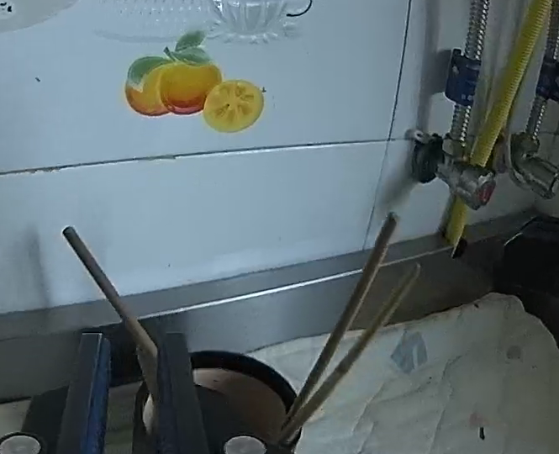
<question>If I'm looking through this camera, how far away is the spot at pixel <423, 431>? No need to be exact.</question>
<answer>45 cm</answer>
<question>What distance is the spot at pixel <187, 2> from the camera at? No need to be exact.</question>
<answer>30 cm</answer>
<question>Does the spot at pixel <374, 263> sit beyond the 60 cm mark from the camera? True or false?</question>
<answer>False</answer>
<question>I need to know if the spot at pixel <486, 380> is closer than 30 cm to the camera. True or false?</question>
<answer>False</answer>
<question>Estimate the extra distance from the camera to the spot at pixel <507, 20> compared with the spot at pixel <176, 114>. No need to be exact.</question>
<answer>14 cm</answer>
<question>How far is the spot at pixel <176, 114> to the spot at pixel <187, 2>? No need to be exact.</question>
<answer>7 cm</answer>
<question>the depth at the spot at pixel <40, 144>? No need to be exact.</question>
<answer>29 cm</answer>
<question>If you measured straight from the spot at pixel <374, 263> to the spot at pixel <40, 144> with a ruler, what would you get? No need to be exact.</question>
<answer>21 cm</answer>
